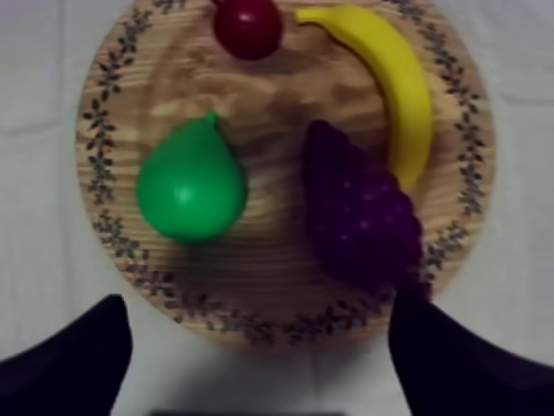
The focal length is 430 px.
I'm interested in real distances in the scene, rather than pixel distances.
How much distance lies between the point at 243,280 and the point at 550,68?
30.6 cm

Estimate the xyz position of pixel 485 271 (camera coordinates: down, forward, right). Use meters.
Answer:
(0.048, 0.294, 0.157)

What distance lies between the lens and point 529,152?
297 mm

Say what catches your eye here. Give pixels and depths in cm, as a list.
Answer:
- red fruit (248, 29): 26.0 cm
- pear (189, 186): 23.1 cm
- grapes (358, 216): 24.4 cm

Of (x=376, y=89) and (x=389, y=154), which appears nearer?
(x=389, y=154)

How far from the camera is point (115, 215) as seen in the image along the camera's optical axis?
27.9 cm

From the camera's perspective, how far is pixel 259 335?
0.906ft

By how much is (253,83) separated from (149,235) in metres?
0.13

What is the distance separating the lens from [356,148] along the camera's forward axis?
0.26m

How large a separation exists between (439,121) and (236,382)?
236mm

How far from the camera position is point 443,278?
0.28 m

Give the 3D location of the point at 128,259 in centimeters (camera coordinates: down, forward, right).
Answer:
(3.5, 27.8, -10.0)

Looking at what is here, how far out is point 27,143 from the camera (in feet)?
0.95

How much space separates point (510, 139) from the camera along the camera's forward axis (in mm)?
297

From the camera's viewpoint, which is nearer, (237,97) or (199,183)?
(199,183)

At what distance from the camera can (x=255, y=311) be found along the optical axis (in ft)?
0.92

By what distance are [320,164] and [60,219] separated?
0.19 m

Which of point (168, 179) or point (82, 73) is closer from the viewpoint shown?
point (168, 179)
